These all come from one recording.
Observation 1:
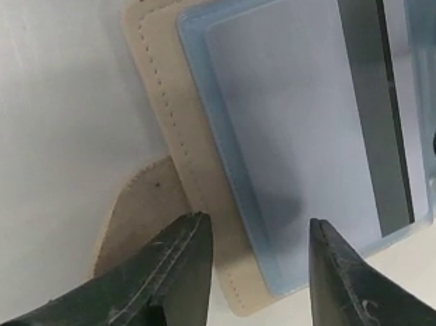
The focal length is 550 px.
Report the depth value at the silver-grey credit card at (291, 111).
~5.9 in
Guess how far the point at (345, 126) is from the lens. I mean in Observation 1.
~6.1 in
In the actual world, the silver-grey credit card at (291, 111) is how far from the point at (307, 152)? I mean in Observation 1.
~0.6 in
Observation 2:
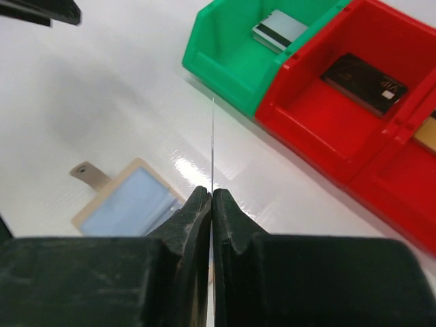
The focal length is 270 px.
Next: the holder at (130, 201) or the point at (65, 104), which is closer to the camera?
the holder at (130, 201)
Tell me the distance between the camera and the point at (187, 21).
~16.4 in
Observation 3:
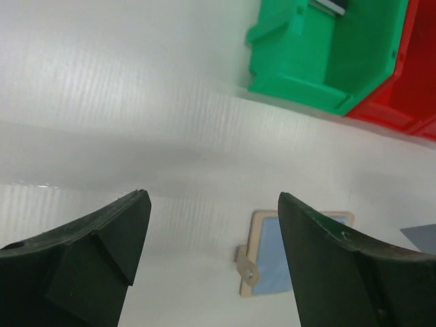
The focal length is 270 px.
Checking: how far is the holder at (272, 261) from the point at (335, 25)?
~11.2 in
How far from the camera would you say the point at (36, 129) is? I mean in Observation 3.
~8.2 in
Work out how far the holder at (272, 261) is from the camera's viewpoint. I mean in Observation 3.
~12.6 in
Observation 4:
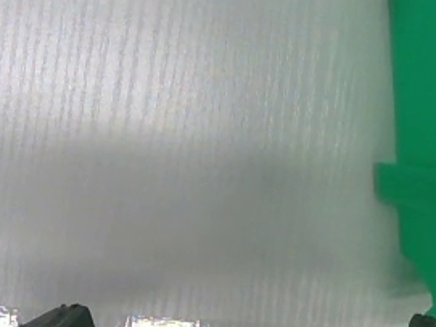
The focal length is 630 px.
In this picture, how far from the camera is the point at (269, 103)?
~9.2 in
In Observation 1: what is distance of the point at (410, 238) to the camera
~7.6 in
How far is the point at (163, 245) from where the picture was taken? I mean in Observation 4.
~9.0 in
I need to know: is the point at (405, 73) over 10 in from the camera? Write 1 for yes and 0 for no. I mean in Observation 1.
0
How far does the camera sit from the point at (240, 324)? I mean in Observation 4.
~9.2 in
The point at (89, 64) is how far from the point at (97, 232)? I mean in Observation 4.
~2.2 in
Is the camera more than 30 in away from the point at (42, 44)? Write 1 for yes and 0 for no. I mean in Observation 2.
0
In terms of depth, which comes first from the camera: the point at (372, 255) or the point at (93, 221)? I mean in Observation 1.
the point at (93, 221)
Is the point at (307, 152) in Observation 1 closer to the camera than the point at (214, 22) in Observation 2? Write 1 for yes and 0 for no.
1
